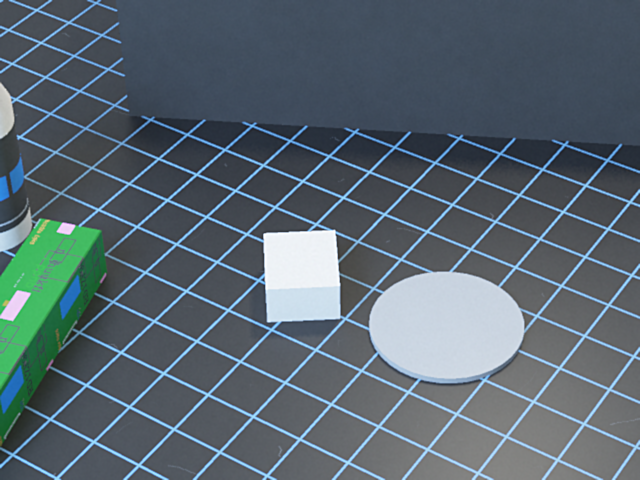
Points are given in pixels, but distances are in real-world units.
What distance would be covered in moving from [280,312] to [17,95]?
0.318m

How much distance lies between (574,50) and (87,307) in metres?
0.371

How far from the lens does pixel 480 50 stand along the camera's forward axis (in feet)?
3.776

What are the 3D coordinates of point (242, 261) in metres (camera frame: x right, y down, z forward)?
(-0.051, 0.014, 1.101)

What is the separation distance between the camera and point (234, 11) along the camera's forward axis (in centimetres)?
115.5

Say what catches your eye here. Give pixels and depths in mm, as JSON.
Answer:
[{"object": "block", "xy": [301, 276], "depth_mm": 1047}]

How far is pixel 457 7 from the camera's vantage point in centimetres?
113.1

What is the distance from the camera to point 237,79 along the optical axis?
3.911 feet

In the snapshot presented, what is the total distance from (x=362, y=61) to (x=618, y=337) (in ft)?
0.897

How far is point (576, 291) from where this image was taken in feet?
3.520

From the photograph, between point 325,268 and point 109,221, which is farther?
point 109,221

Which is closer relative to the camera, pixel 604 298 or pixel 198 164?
pixel 604 298

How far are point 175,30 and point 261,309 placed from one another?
22.7 cm

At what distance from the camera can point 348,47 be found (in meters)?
1.163

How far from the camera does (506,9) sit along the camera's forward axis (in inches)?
44.38

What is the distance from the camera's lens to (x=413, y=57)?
1161mm

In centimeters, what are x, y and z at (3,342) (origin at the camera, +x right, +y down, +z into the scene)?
(-18.7, 6.1, 99.3)

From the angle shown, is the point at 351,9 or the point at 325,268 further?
the point at 351,9
